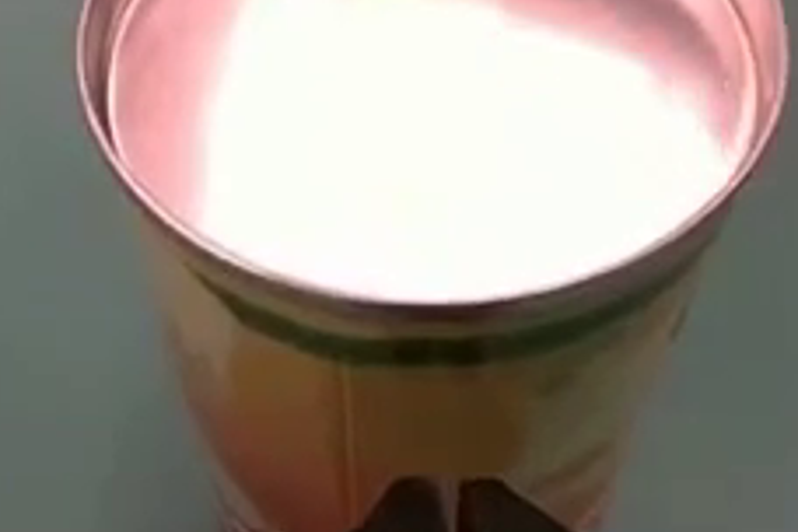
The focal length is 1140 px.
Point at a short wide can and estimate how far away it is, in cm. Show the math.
Position in the image: (432, 33)
Edges: (151, 272), (785, 61)
Apparent size = √((785 − 151)² + (272 − 61)²) = 668 px
Physical size ≈ 6.3 cm
Depth = focal length × physical size / apparent size = 1140 × 6.3 / 668 = 10.8 cm
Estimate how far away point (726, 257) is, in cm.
20.9
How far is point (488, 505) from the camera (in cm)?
9.7
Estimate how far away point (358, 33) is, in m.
0.112
